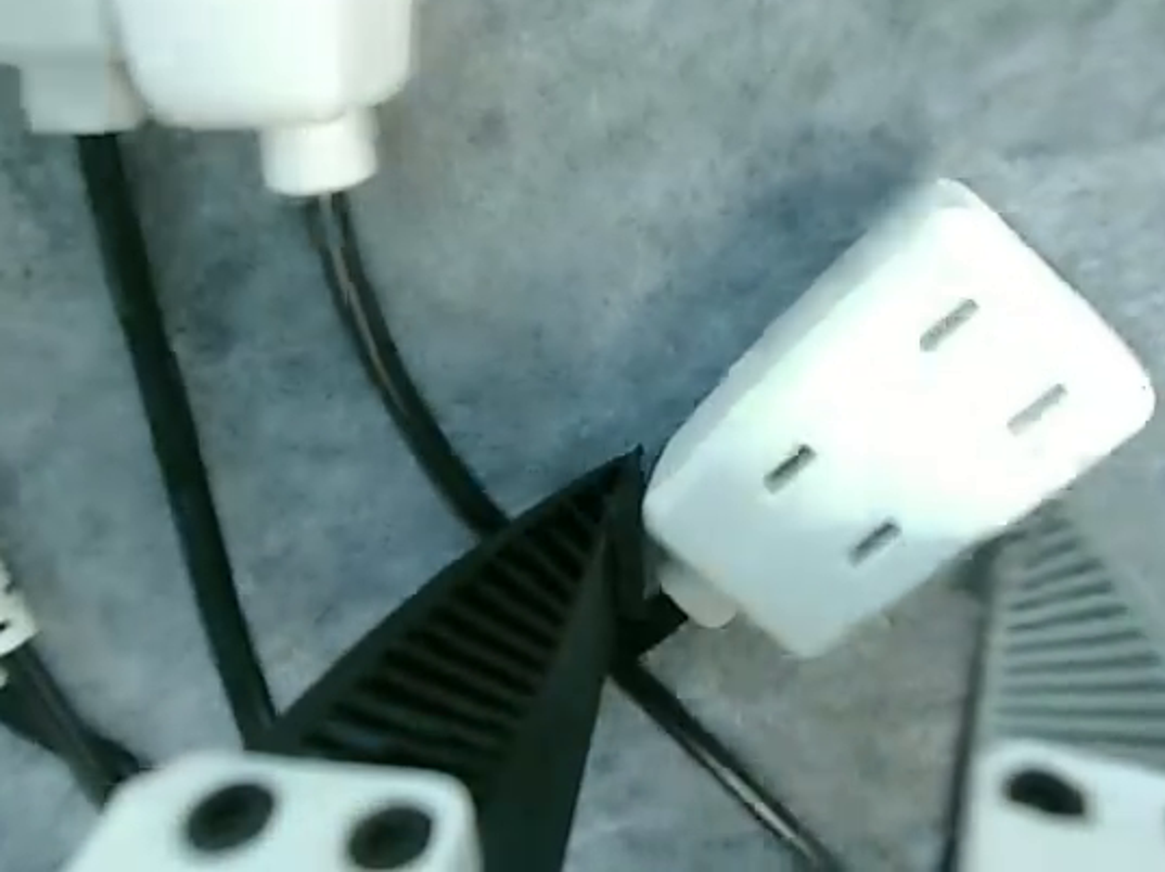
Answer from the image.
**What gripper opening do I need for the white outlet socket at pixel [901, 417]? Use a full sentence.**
The breadth of the white outlet socket at pixel [901, 417] is about 3.0 centimeters.

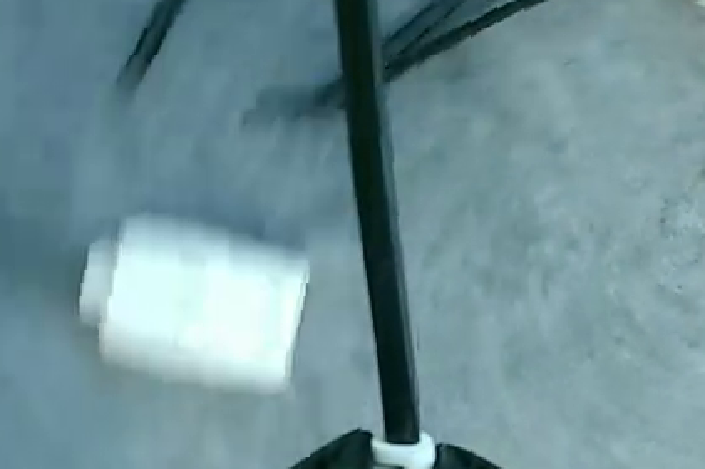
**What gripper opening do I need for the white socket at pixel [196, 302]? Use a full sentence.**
The breadth of the white socket at pixel [196, 302] is about 6.3 centimeters.

